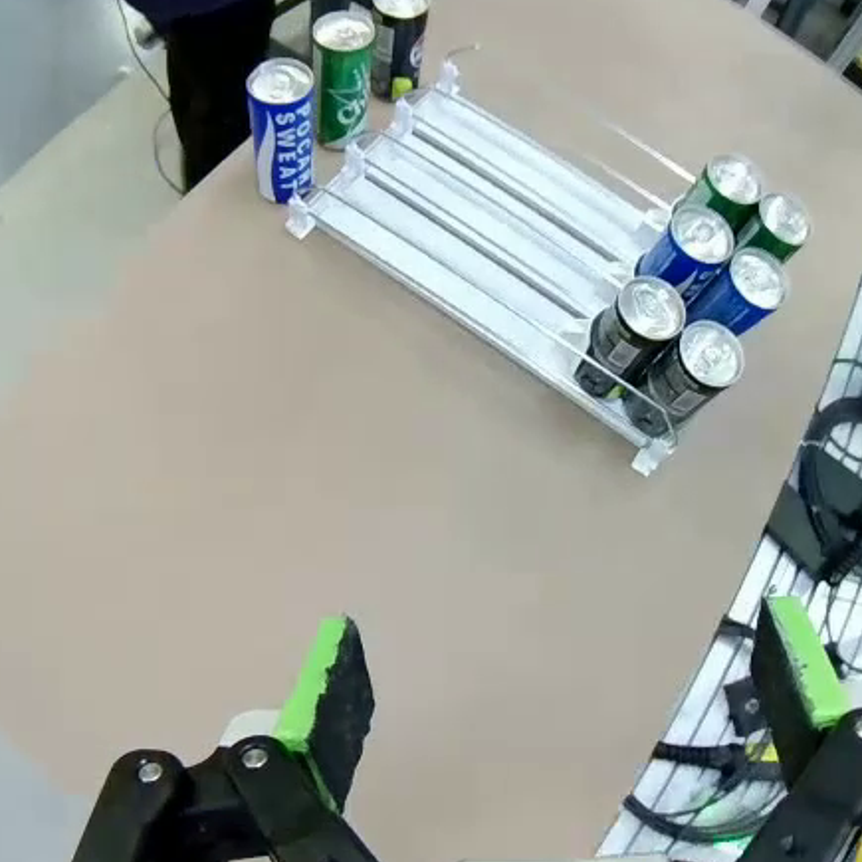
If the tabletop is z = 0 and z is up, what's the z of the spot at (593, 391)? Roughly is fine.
Its height is 19 millimetres.
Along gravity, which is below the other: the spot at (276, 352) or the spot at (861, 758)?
It's the spot at (276, 352).
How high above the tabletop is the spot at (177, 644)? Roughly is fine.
Its height is 0 millimetres.
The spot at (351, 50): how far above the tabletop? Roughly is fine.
It's 128 millimetres up.
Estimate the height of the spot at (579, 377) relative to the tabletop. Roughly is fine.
It's 17 millimetres up.
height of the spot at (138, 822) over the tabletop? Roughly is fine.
Its height is 434 millimetres.
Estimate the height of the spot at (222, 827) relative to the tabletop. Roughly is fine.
It's 423 millimetres up.
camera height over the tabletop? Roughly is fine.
The camera is at 538 millimetres.
